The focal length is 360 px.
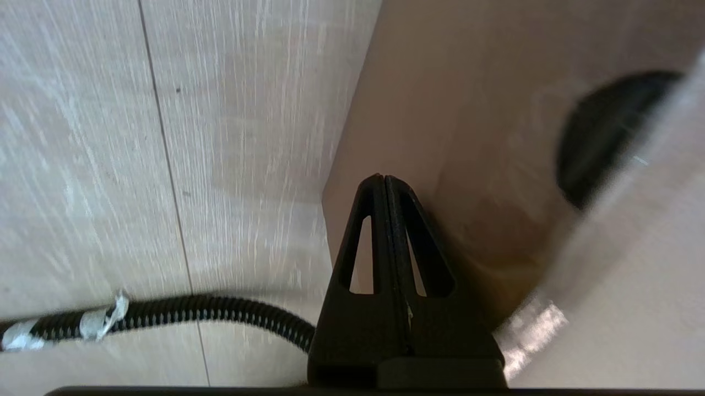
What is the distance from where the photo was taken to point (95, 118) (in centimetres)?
19.3

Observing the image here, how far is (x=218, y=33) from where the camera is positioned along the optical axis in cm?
17.4

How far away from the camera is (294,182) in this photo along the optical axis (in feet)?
0.816

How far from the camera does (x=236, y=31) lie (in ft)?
0.575

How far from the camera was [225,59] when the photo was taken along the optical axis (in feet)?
0.600

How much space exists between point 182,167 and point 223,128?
40mm

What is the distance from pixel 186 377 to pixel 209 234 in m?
0.267

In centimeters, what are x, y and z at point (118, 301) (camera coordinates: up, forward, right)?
(-8.3, 29.4, -19.3)

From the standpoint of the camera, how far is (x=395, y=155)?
0.514 feet

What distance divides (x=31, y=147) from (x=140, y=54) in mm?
89

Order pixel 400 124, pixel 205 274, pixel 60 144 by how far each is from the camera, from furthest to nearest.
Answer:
pixel 205 274
pixel 60 144
pixel 400 124

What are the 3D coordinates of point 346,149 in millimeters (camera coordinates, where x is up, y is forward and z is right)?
(32, 219, -3)

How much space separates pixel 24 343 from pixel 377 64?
35.4 cm

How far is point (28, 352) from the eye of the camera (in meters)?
0.336

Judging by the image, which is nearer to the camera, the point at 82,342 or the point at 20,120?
the point at 20,120

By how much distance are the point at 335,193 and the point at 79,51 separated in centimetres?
15.1

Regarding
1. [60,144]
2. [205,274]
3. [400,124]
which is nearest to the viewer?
[400,124]

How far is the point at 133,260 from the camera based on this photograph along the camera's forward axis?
10.84 inches

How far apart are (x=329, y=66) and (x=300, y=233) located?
13.8 centimetres

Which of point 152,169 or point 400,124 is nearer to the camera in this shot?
point 400,124

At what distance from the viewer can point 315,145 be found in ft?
0.757

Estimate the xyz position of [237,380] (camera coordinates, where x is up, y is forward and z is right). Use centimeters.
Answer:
(-22.8, 45.3, -14.6)

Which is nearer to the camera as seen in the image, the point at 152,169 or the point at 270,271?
the point at 152,169
